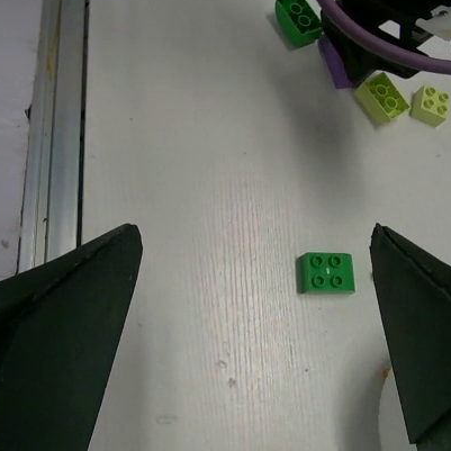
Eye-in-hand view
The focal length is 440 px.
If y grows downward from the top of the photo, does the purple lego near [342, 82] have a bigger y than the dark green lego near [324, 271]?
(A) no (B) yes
A
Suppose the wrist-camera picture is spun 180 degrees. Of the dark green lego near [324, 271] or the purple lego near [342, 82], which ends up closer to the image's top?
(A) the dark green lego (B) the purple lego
A
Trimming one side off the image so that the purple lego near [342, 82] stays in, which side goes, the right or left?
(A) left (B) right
A
